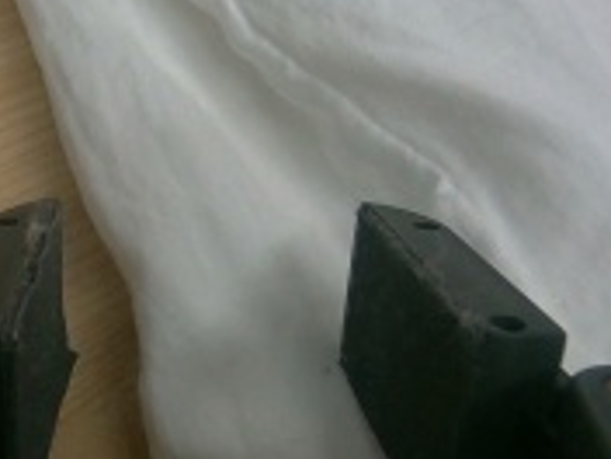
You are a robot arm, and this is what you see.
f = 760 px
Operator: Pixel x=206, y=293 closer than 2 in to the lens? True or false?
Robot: false
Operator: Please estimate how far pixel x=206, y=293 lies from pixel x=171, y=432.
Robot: around 0.8 in
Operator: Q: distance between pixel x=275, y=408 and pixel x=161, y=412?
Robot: around 0.6 in
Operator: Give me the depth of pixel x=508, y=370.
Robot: around 3.0 in
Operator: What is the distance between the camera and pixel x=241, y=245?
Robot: around 4.3 in
